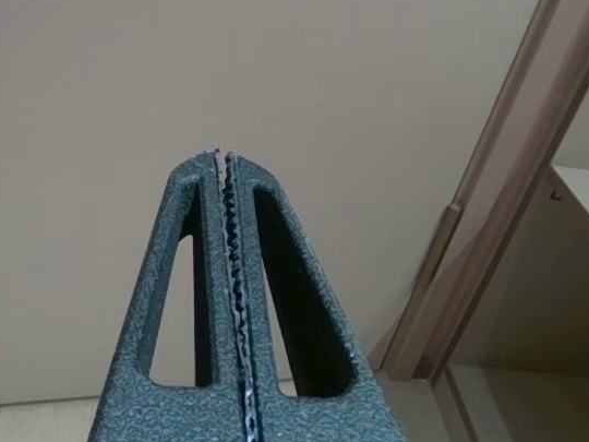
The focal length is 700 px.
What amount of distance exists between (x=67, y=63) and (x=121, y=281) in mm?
277

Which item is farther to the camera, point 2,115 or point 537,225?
point 537,225

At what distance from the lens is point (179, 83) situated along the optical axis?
65.6 centimetres

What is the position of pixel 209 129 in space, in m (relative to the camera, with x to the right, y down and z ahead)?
(-0.086, -0.091, 0.699)

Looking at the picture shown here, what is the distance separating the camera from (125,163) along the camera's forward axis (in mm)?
690

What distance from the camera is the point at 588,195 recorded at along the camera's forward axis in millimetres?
771

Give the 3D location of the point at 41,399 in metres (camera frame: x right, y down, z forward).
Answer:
(-0.329, 0.235, 0.878)

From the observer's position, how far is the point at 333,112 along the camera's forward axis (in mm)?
737

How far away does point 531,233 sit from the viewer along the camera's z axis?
0.850 m

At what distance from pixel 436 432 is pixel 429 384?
72 mm

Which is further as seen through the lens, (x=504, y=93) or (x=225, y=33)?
(x=504, y=93)

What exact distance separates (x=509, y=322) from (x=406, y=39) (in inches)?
15.76

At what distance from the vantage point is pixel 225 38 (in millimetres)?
643

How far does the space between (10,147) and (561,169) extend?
1.858ft

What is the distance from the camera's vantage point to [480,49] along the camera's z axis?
2.442 ft

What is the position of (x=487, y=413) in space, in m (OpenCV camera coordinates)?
(0.224, 0.231, 0.912)

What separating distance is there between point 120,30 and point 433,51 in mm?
311

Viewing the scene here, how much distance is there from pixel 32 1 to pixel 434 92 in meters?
0.413

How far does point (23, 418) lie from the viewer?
0.857 metres

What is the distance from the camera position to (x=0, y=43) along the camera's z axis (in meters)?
0.570
